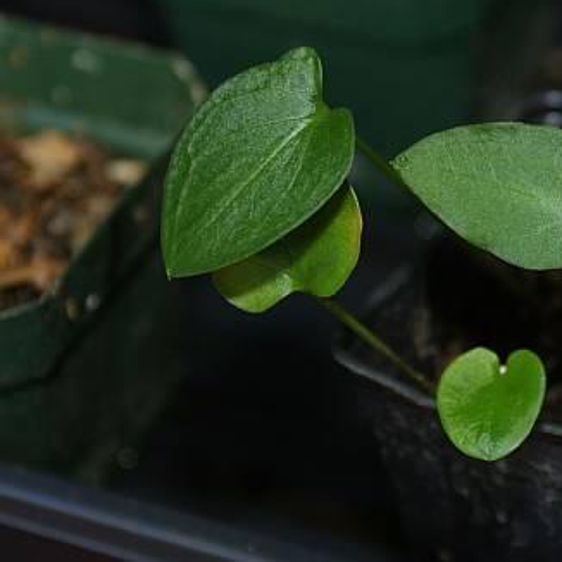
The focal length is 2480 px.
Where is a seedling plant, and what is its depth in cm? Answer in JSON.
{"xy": [312, 224], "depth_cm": 45.9}
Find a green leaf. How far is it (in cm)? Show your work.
Location: (252, 164)
Opposite edges: (169, 274), (321, 66)
Span in the image = sqrt((321 - 169)^2 + (274 - 66)^2) = 258 px
Actual span: about 4.6 cm
Depth = focal length * actual span / span in the image = 2480 * 4.6 / 258 = 44.2 cm
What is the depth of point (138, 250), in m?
0.554
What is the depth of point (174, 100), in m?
0.593
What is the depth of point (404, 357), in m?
0.515
